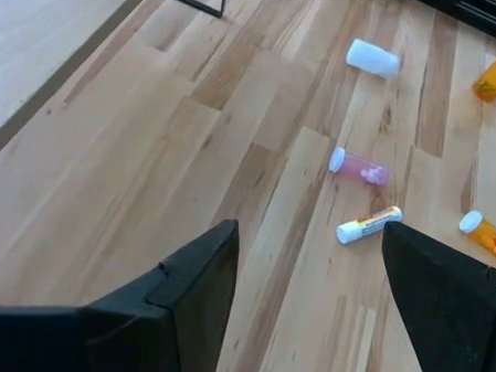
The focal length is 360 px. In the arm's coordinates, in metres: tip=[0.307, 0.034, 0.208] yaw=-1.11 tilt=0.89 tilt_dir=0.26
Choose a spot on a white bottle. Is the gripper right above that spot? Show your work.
White bottle: at (367, 56)
Going straight down, the gripper lands at: (232, 327)
Error right in the picture ≈ 0.147 m
Error up in the picture ≈ 0.328 m
Picture right, in the arm's axes = (cos(yaw), sin(yaw)) = (cos(-1.11), sin(-1.11)) = (0.445, -0.896)
Picture up, in the arm's axes = (-sin(yaw), cos(yaw)) = (0.896, 0.445)
Move = error right · picture right + error up · picture up = 0.147 · (0.445, -0.896) + 0.328 · (0.896, 0.445) = (0.359, 0.014) m
Goal = tip + move = (0.307, 0.034) + (0.359, 0.014) = (0.666, 0.048) m
Distance to move = √(0.359² + 0.014²) = 0.359 m
Lined up (within 0.02 m)? 0.359 ≥ 0.02, so no
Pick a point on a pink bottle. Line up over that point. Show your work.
Pink bottle: at (347, 163)
Going straight down, the gripper lands at: (232, 327)
Error right in the picture ≈ 0.114 m
Error up in the picture ≈ 0.170 m
Picture right, in the arm's axes = (cos(yaw), sin(yaw)) = (cos(-1.11), sin(-1.11)) = (0.445, -0.896)
Picture up, in the arm's axes = (-sin(yaw), cos(yaw)) = (0.896, 0.445)
Move = error right · picture right + error up · picture up = 0.114 · (0.445, -0.896) + 0.170 · (0.896, 0.445) = (0.203, -0.026) m
Goal = tip + move = (0.307, 0.034) + (0.203, -0.026) = (0.510, 0.008) m
Distance to move = √(0.203² + (-0.026)²) = 0.205 m
Lined up already (within 0.02 m)? 0.205 ≥ 0.02, so no
